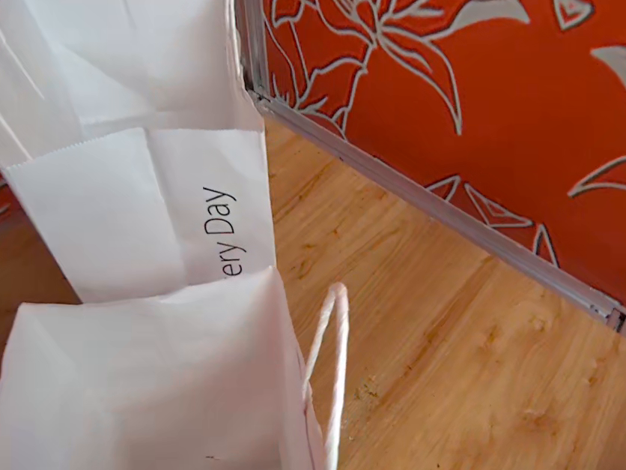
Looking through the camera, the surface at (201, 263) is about 405 millimetres away.
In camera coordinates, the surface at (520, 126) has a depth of 604 millimetres.
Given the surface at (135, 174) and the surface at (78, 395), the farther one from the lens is the surface at (135, 174).
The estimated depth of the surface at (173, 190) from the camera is 359 millimetres.
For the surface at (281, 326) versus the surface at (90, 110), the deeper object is the surface at (90, 110).
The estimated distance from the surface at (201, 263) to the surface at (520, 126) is 419 millimetres.
